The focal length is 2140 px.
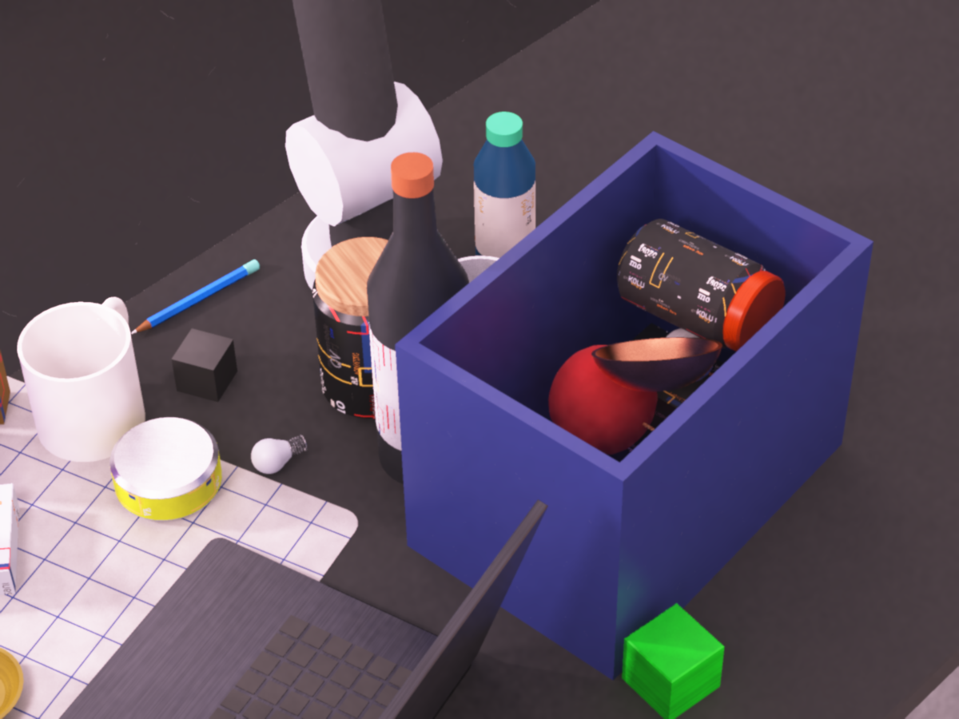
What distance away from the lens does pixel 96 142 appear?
213.3 centimetres

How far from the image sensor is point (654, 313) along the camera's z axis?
163.5 centimetres

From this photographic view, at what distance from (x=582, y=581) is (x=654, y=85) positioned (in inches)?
26.96

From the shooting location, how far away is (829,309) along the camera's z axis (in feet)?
5.109

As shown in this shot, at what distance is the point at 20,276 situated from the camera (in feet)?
7.059

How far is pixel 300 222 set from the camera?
1.916 m

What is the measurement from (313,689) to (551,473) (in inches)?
9.77

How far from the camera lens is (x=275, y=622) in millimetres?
1587

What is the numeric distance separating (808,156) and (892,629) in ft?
1.774

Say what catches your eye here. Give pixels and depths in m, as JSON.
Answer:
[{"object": "mug", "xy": [86, 402], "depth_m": 1.671}, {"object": "bottle", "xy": [503, 187], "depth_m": 1.792}]

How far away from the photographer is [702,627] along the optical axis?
1.531 metres

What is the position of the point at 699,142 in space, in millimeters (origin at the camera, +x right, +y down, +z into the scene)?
(204, -201, 1985)

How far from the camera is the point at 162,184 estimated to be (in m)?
2.237

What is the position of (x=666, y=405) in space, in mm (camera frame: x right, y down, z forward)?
(144, 35, 1646)

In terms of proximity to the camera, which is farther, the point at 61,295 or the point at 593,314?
the point at 61,295

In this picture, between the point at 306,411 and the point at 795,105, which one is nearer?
the point at 306,411

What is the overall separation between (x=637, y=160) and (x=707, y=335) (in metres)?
0.145
